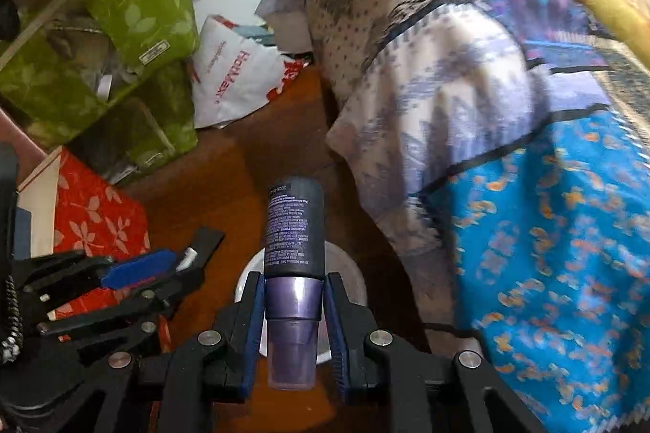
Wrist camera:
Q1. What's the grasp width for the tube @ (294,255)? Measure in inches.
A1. 0.9 inches.

